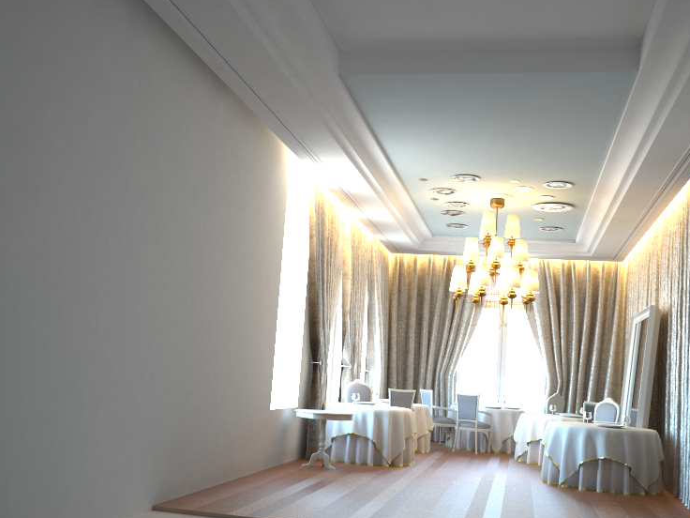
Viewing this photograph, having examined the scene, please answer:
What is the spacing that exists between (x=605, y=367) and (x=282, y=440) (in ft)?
29.1

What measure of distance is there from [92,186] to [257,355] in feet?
14.7

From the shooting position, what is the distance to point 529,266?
1813cm

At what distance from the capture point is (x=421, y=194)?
45.2 feet

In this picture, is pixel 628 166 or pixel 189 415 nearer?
pixel 189 415

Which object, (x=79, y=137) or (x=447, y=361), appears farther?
(x=447, y=361)

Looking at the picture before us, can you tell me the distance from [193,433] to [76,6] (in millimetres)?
4312

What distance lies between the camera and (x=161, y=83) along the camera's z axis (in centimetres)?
730

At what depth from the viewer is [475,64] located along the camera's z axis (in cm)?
826

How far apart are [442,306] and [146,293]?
1199cm

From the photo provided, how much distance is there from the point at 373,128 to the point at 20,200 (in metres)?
5.66

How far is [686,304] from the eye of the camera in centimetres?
1103

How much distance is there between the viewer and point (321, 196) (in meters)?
12.7

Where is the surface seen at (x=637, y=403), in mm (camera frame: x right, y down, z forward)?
(4507, 2216, 12867)

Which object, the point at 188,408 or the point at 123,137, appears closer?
the point at 123,137

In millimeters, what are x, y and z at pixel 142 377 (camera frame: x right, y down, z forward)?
(-1748, 1026, 7148)

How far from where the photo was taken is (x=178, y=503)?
7.67m

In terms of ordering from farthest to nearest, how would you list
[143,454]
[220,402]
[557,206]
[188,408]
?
[557,206] > [220,402] > [188,408] > [143,454]

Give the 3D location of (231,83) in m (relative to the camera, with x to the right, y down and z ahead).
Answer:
(-1.13, -1.73, 8.23)

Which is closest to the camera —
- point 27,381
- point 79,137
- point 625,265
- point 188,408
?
point 27,381

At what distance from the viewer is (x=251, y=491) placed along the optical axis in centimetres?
876

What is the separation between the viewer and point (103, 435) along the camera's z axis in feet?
21.3

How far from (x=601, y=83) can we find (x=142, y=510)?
19.4 feet
